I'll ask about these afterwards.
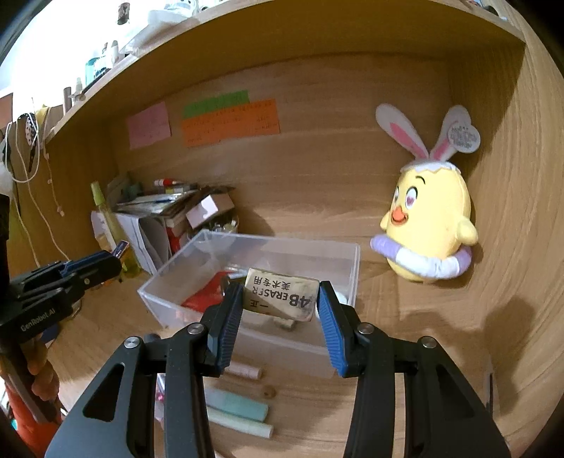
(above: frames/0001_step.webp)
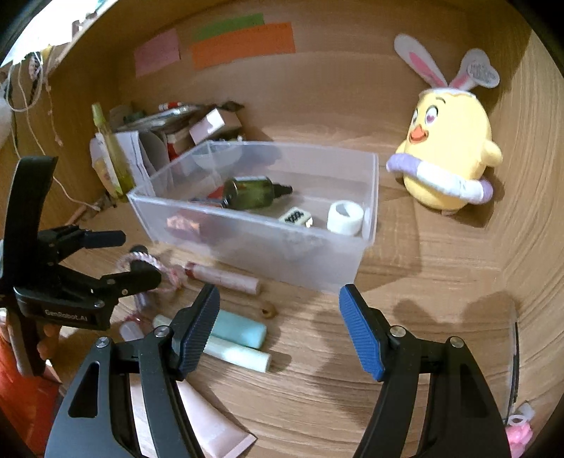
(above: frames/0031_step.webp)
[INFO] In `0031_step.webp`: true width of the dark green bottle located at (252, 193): 3.9 cm
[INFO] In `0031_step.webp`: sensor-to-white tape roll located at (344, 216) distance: 21.9 cm
